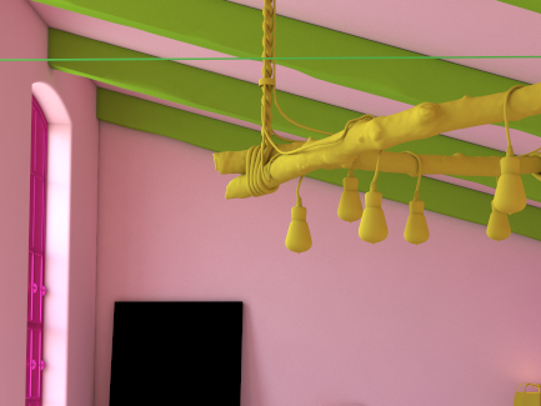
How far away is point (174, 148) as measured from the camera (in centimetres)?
1028

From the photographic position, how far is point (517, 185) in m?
3.38

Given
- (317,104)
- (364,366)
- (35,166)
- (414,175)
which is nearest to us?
(414,175)

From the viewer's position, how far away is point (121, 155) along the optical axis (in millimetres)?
10287

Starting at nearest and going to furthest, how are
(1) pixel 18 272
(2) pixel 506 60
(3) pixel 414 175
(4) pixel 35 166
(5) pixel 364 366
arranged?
(3) pixel 414 175
(2) pixel 506 60
(1) pixel 18 272
(4) pixel 35 166
(5) pixel 364 366

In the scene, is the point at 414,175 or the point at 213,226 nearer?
the point at 414,175

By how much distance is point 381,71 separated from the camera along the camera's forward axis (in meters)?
6.50

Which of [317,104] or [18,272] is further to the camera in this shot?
[317,104]

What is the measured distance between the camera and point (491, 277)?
9.95m

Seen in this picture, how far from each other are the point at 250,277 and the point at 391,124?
6.51m

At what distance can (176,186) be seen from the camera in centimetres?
1022

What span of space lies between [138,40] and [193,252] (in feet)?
8.37

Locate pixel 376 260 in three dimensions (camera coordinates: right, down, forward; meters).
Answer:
(0.96, 0.52, 10.03)

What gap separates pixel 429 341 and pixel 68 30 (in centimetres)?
410

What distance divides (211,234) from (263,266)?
1.81 feet

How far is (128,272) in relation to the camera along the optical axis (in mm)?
10126

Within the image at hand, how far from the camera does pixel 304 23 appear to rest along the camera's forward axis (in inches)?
258

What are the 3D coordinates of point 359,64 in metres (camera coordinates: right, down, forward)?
(0.52, -0.80, 6.51)

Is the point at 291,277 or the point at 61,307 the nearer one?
the point at 61,307

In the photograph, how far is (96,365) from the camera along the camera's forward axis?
32.9ft

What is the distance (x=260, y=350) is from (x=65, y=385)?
185 cm

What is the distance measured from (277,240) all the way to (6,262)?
3277 millimetres

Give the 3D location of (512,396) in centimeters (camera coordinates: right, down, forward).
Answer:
(219, 174, 978)
